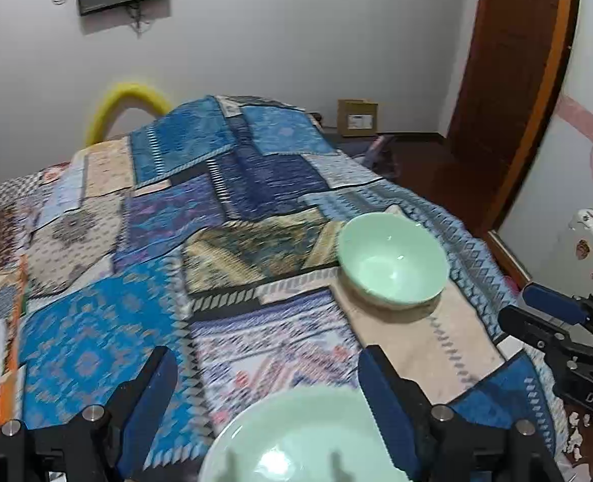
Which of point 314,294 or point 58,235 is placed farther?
point 58,235

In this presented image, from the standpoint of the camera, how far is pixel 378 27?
4.704ft

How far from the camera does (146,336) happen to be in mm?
305

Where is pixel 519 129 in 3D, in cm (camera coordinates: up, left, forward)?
(73.1, -140.1, 148.2)

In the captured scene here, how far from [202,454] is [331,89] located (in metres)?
1.789

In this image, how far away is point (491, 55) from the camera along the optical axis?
1472 mm

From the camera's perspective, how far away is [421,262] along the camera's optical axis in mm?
393

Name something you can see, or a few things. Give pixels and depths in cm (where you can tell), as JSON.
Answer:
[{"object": "mint-green bowl", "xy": [392, 260], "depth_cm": 41.4}, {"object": "wooden door", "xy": [516, 71]}]

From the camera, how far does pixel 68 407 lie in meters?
0.228

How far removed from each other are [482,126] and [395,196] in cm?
180.5

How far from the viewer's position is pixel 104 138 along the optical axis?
1.265 meters

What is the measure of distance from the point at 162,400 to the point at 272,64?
163.0 centimetres

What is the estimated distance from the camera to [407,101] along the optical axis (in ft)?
6.183

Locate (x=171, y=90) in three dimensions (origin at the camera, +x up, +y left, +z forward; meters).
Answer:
(0.744, 0.580, 1.288)

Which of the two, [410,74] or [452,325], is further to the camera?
[410,74]

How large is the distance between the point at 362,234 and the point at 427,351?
0.565 feet

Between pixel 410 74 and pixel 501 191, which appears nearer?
pixel 501 191

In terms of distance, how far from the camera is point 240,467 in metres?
0.203
